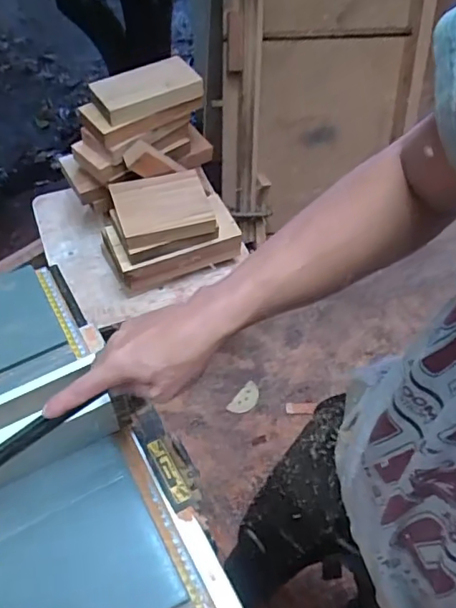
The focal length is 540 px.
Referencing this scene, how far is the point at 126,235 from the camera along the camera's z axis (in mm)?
1184

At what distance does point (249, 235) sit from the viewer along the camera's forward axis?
77.33 inches

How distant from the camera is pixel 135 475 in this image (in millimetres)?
596

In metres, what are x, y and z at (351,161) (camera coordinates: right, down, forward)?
(0.440, -0.516, 2.030)

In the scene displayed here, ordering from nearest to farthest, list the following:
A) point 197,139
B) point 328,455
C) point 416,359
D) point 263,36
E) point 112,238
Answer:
point 416,359 → point 328,455 → point 112,238 → point 197,139 → point 263,36

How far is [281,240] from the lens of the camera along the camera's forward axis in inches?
18.23

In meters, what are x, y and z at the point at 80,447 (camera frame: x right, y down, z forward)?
(-0.175, 0.169, 0.611)

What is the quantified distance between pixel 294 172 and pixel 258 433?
0.929 metres

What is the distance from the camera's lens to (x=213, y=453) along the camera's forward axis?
1543 millimetres

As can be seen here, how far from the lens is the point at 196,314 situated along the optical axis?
45.0 cm

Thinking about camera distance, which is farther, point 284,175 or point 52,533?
point 284,175

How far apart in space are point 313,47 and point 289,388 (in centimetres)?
112.9

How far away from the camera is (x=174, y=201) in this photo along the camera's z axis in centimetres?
125.7

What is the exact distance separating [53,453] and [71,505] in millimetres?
67

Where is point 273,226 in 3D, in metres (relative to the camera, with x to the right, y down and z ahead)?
(0.164, -0.291, 2.083)

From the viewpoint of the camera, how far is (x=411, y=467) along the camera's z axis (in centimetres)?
35.9

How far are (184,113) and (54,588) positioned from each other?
1.119 meters

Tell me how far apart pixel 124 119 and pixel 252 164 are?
735mm

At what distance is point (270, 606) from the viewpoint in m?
1.261

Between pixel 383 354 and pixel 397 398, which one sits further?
pixel 383 354

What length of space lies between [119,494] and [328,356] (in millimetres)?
1301

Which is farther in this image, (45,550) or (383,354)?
(383,354)

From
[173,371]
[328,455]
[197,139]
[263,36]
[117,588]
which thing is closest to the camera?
[173,371]
